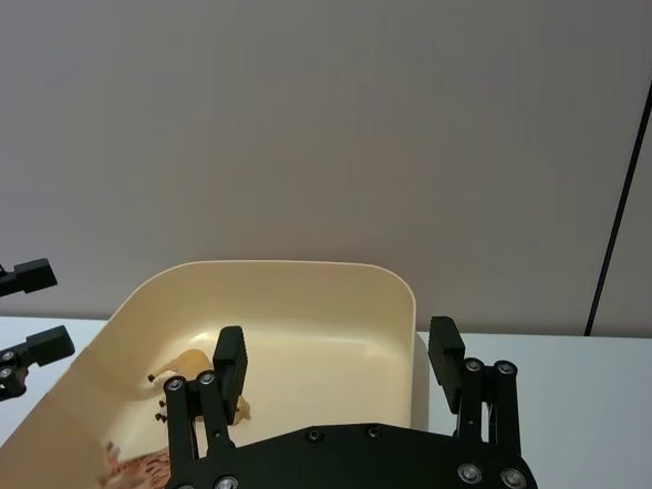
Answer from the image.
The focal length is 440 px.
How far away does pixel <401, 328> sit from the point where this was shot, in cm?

~36.8 cm

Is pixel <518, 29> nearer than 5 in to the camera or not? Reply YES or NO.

NO

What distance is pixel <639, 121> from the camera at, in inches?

~10.6 in

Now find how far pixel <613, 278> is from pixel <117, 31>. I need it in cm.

~41.3 cm

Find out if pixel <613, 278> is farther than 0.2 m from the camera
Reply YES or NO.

YES

